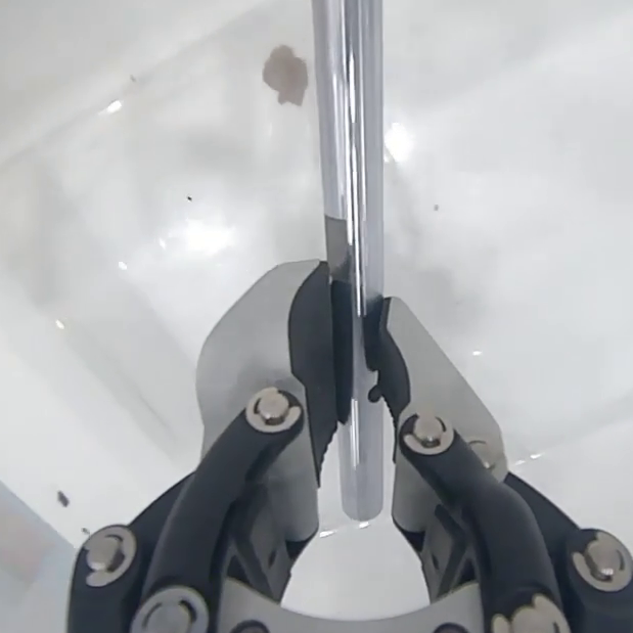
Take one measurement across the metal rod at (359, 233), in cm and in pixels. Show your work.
True size ≈ 1.3 cm
Edge pixels: (326, 235), (382, 233)
Size in the image = sqrt((382 - 326)^2 + (235 - 233)^2) = 56 px
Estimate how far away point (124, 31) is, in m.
0.12
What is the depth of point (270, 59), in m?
0.12
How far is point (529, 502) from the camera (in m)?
0.08
